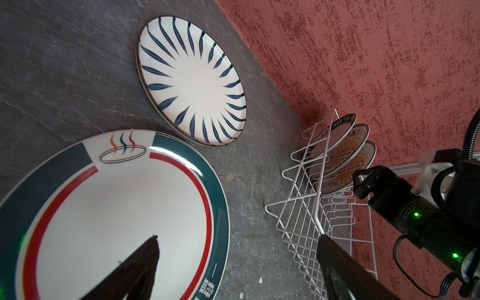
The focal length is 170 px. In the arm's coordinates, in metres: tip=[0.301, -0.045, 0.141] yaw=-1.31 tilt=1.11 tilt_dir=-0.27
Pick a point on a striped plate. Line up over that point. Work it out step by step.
Striped plate: at (189, 76)
Going straight down, the gripper lands at: (145, 239)
Offset right in the picture ≈ 0.017 m
Offset up in the picture ≈ 0.215 m
Picture right, in the arm's axes = (cos(yaw), sin(yaw)) = (cos(-1.31), sin(-1.31)) = (0.258, -0.966)
Picture up, in the arm's axes = (-sin(yaw), cos(yaw)) = (0.966, 0.258)
Move = offset right · picture right + offset up · picture up = 0.017 · (0.258, -0.966) + 0.215 · (0.966, 0.258) = (0.212, 0.039) m
Goal = tip + move = (0.301, -0.045) + (0.212, 0.039) = (0.513, -0.006) m
Length of the move = √(0.212² + 0.039²) = 0.216 m
Lined up already (within 0.02 m)? 0.216 ≥ 0.02, so no
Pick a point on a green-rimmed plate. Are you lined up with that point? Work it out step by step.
Green-rimmed plate: at (129, 185)
Going straight down, the gripper lands at: (145, 239)
Offset right in the picture ≈ -0.029 m
Offset up in the picture ≈ 0.046 m
Picture right, in the arm's axes = (cos(yaw), sin(yaw)) = (cos(-1.31), sin(-1.31)) = (0.258, -0.966)
Picture up, in the arm's axes = (-sin(yaw), cos(yaw)) = (0.966, 0.258)
Move = offset right · picture right + offset up · picture up = -0.029 · (0.258, -0.966) + 0.046 · (0.966, 0.258) = (0.037, 0.040) m
Goal = tip + move = (0.301, -0.045) + (0.037, 0.040) = (0.338, -0.005) m
Length of the move = √(0.037² + 0.040²) = 0.054 m
Lined up (within 0.02 m)? 0.054 ≥ 0.02, so no
